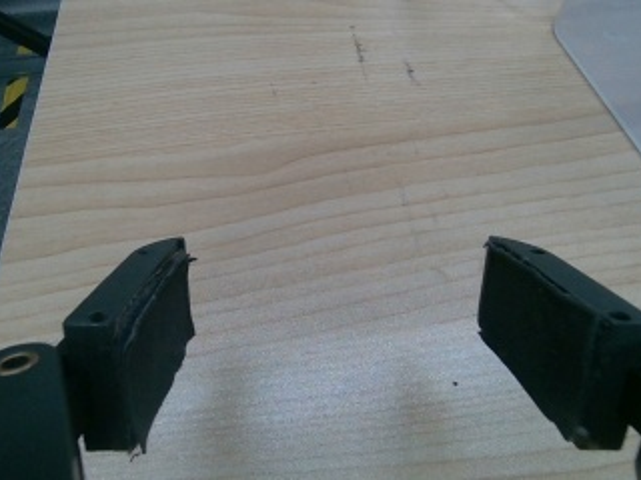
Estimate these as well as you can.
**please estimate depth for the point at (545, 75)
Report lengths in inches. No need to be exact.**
8 inches

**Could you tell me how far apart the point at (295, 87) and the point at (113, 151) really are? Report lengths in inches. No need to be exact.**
3 inches

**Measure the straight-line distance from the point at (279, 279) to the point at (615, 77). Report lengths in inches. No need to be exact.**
7 inches

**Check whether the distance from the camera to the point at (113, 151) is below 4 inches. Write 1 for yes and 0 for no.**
0

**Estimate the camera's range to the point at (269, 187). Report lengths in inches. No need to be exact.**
7 inches

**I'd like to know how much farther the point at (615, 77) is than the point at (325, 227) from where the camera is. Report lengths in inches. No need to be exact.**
2 inches

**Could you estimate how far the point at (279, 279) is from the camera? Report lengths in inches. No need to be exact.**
6 inches

